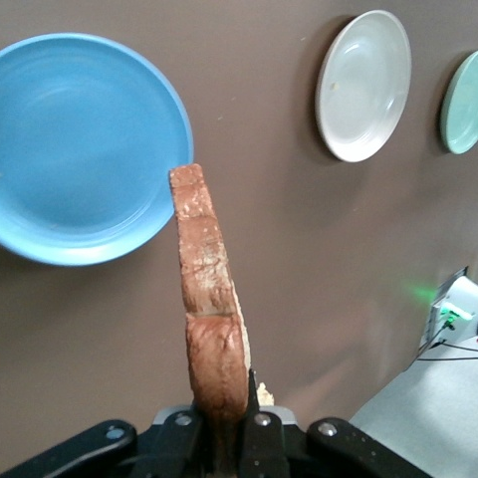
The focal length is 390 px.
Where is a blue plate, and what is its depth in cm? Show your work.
Pixel: (67, 133)
Edge pixels: (25, 256), (106, 40)
Apparent size = sqrt((106 - 25)**2 + (256 - 40)**2) = 231 px
Physical size ~ 19.4 cm
Distance = focal length * physical size / apparent size = 390 * 19.4 / 231 = 32.8 cm
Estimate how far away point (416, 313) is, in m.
1.046
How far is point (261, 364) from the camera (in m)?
0.663
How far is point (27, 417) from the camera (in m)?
0.416
